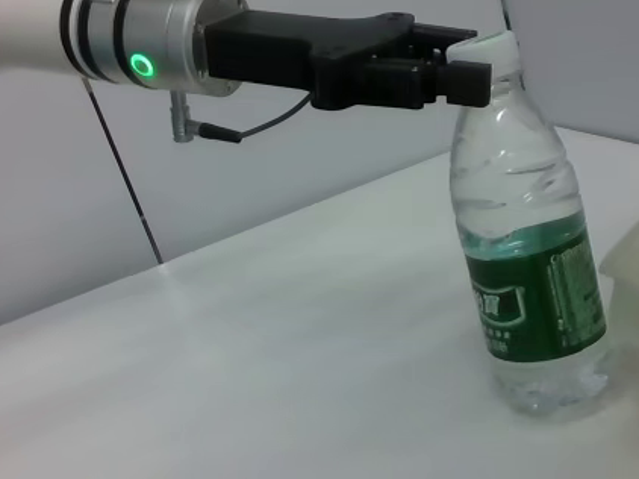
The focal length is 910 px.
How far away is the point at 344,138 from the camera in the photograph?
0.92m

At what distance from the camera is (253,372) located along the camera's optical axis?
1.905ft

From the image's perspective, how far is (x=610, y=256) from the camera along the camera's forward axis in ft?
1.47

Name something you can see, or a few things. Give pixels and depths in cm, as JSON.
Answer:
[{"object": "bottle", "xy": [529, 284], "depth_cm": 41.2}]

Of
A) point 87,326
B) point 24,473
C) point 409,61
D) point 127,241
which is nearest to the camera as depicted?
point 409,61

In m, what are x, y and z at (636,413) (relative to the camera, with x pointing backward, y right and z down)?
(-0.418, 0.147, 0.080)

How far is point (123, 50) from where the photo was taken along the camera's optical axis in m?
0.46

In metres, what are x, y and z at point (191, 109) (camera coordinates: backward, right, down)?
(-0.869, -0.119, -0.121)

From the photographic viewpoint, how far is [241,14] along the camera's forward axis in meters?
0.45

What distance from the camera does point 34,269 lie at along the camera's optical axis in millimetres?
849

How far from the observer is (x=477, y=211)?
411 mm

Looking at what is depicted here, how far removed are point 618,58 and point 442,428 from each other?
449mm

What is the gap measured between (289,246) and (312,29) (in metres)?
0.37

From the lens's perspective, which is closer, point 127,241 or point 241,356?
point 241,356

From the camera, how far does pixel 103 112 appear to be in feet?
2.76

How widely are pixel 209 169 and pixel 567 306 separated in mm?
529

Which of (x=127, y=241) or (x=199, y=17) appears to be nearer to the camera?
(x=199, y=17)

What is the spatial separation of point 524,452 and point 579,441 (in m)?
0.03
